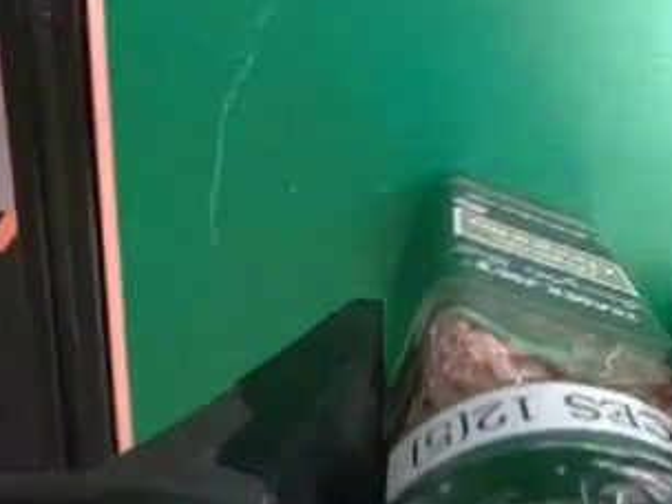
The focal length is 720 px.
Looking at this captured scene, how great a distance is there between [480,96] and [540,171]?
0.022 m

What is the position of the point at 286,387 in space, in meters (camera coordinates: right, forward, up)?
(-0.005, 0.077, -0.014)

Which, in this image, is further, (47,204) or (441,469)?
(47,204)

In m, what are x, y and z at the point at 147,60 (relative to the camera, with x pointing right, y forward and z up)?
(-0.041, 0.168, 0.043)

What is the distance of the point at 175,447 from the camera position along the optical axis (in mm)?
66

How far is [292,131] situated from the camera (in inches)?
6.58

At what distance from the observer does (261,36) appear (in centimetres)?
16.1

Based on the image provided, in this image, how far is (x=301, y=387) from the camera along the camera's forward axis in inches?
3.03

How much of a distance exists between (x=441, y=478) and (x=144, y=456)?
0.026 metres

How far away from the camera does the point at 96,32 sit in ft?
0.549

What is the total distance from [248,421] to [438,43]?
0.108m

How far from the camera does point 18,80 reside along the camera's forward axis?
17.3 centimetres

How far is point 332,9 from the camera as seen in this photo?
0.156 m

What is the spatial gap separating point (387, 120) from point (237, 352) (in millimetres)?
70

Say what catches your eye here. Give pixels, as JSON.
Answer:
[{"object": "green-topped jar", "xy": [538, 365]}]

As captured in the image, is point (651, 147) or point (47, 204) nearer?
point (651, 147)

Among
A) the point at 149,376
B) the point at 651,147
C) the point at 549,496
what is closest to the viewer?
the point at 549,496

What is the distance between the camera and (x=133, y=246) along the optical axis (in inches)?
7.23
